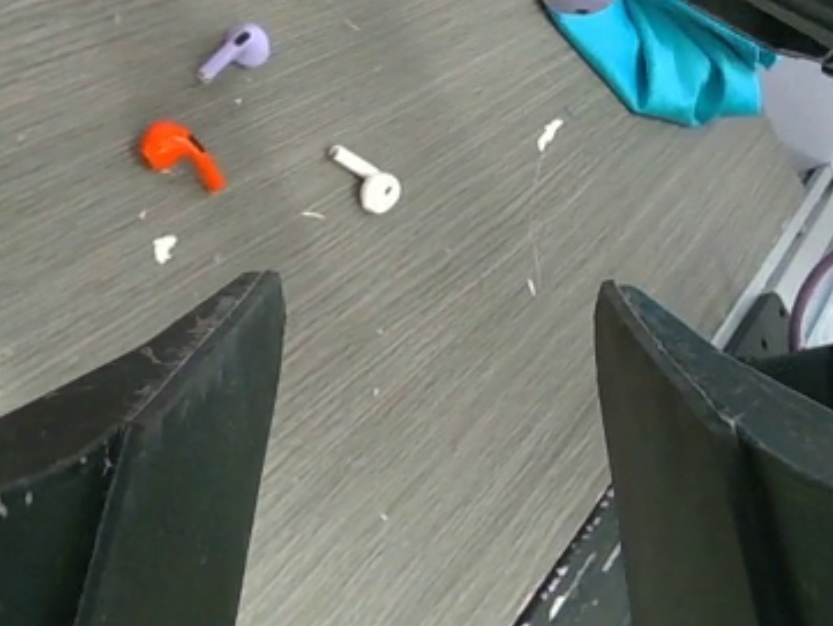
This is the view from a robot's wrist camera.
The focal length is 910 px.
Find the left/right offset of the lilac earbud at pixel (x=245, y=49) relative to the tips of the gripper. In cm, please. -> 7.3 centimetres left.
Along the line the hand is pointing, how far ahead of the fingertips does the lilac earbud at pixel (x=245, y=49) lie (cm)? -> 17.0 centimetres ahead.
